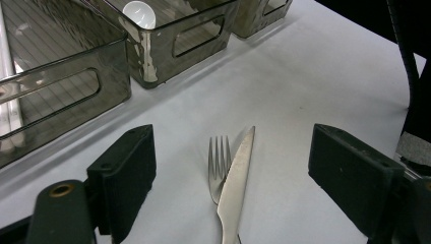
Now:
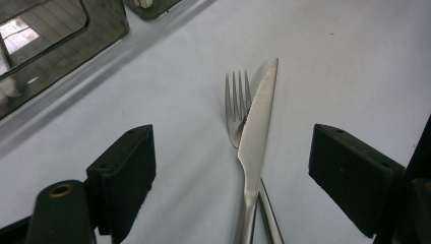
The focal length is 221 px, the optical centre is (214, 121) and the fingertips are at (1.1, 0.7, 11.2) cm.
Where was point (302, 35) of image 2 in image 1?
[276, 107]
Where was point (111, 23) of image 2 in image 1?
[117, 90]
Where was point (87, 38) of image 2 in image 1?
[96, 101]
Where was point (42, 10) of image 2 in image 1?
[65, 80]
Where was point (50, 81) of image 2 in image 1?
[55, 135]
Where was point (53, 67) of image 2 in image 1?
[60, 124]
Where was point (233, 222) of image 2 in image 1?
out of view
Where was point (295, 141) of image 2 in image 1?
[270, 200]
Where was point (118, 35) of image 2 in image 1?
[121, 99]
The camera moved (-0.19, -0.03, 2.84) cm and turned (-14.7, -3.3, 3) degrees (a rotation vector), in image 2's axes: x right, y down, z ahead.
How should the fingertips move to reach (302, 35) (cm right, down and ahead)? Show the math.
In image 1: (276, 107)
Lens distortion: small
Without the rotation = (276, 107) rotated by (14.7, 3.3, -3) degrees = (291, 43)
Shift in x = 291 - 302 = -11 px
Pixels from centre = 291 - 214 = 77 px
Depth = (focal length * move right - pixels from centre * move ahead) / shift = (221 * (-0.19) - 77 * 2.84) / (-11) = (-41.99 - 218.68) / (-11) = -260.67 / (-11) = 23.7 cm
Right of the camera ~ 9.5 cm
Down from the camera ~ -9.4 cm
Offset = (right, down, depth) - fingertips = (9.5, -9.4, 23.7) - (1.1, 0.7, 11.2) = (8.4, -10.1, 12.5) cm
Between the fingers? no
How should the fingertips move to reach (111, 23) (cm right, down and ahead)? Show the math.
In image 1: (117, 90)
Lens distortion: small
Without the rotation = (117, 90) rotated by (14.7, 3.3, -3) degrees = (123, 35)
Shift in x = 123 - 111 = 12 px
Pixels from centre = 123 - 214 = -91 px
Depth = (focal length * move right - pixels from centre * move ahead) / shift = (221 * (-0.19) - (-91) * 2.84) / 12 = (-41.99 - (-258.44)) / 12 = 216.45 / 12 = 18.0 cm
Right of the camera ~ -8.5 cm
Down from the camera ~ -8.1 cm
Offset = (right, down, depth) - fingertips = (-8.5, -8.1, 18.0) - (1.1, 0.7, 11.2) = (-9.6, -8.8, 6.8) cm
Between the fingers? no
